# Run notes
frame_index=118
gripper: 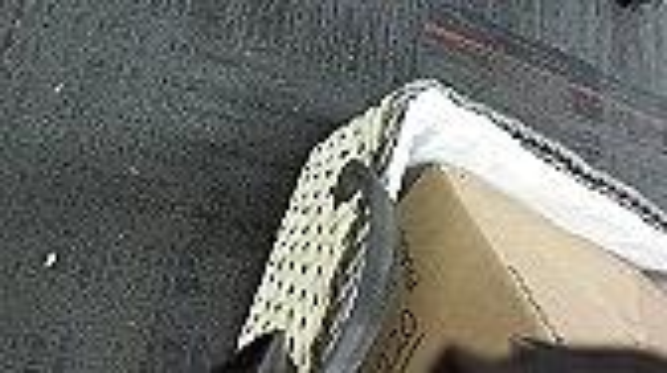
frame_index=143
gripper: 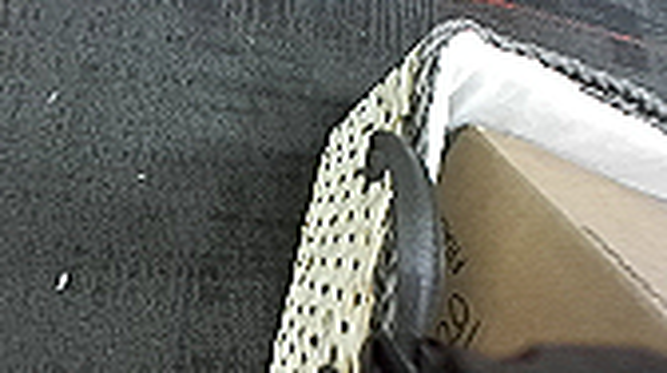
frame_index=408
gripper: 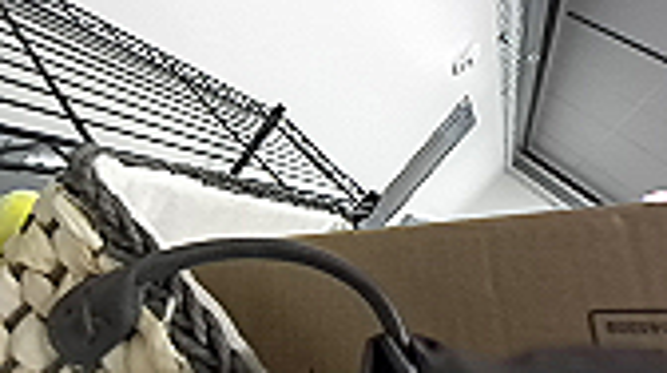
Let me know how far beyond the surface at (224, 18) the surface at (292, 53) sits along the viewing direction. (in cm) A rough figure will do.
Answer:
13 centimeters
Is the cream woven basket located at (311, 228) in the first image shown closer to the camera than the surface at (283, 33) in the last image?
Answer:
Yes
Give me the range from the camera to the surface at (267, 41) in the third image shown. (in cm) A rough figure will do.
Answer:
72 centimeters
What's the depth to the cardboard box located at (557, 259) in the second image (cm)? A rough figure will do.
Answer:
16 centimeters
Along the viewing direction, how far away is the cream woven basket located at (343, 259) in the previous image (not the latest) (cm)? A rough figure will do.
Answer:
21 centimeters
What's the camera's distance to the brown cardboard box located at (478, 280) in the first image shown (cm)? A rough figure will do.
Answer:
20 centimeters
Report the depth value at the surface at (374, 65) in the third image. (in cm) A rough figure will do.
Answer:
99 centimeters
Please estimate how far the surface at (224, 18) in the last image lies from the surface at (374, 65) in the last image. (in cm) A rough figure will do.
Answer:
47 centimeters
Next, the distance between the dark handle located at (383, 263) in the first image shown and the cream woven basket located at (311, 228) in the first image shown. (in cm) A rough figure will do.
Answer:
13 centimeters
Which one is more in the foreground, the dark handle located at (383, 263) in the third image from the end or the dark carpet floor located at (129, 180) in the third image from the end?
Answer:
The dark handle
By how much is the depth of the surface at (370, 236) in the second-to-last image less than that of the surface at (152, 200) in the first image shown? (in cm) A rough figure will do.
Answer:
14 centimeters
